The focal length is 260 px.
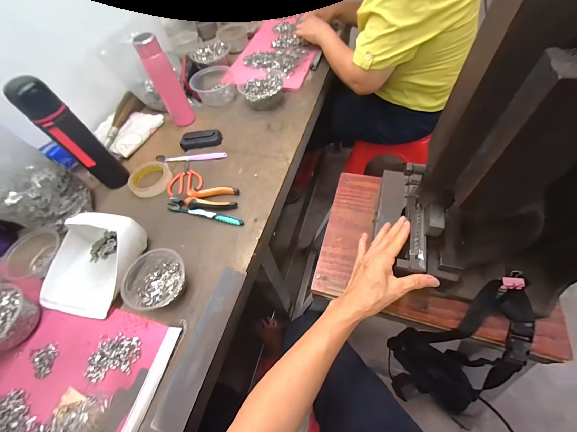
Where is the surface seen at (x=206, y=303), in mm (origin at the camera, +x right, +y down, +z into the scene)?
(-144, 155, 453)

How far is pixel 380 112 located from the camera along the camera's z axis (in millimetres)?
884

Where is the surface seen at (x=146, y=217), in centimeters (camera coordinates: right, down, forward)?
(-31.0, 0.4, 56.0)

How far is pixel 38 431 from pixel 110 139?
62.5cm

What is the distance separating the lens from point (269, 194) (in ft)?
1.886

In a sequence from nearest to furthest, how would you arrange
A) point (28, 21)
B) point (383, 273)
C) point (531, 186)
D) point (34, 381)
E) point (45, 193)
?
point (531, 186) < point (383, 273) < point (34, 381) < point (45, 193) < point (28, 21)

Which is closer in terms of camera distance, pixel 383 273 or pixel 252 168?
pixel 383 273

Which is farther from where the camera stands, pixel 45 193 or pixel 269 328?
pixel 269 328

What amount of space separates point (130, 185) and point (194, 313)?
0.355m

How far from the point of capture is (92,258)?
516mm

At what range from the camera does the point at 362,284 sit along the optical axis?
360 millimetres

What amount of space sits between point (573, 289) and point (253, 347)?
1.267 metres

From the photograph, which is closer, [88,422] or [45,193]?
[88,422]

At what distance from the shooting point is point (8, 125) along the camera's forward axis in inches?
22.22

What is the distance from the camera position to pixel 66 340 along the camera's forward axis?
0.433 m

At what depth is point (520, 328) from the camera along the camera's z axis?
389mm

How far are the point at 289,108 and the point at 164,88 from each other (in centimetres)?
33.1

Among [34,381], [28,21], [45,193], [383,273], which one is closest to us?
[383,273]

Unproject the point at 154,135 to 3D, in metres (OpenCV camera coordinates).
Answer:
(-0.378, -0.228, 0.726)

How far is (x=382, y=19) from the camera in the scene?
2.094ft

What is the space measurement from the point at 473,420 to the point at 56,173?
4.407 feet

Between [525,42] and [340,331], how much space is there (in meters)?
0.334

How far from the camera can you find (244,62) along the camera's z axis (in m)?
0.865
